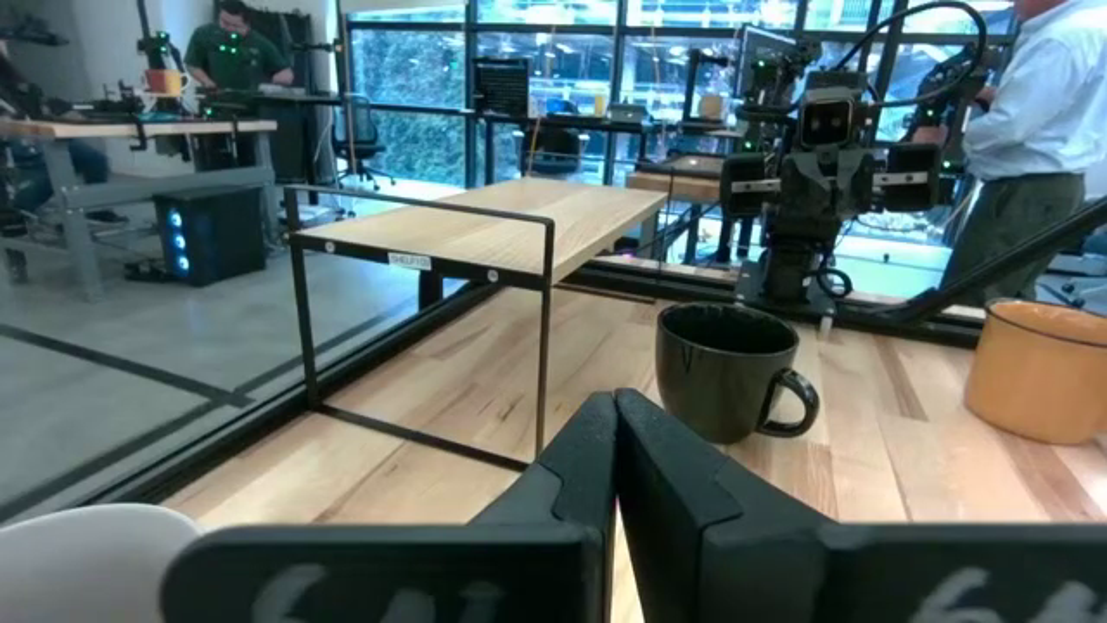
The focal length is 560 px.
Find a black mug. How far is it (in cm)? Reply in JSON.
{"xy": [710, 390], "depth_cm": 41.8}
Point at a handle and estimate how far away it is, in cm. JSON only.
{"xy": [789, 379], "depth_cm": 41.7}
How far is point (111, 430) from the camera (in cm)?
187.1
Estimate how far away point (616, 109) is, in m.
3.665
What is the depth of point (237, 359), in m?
2.420
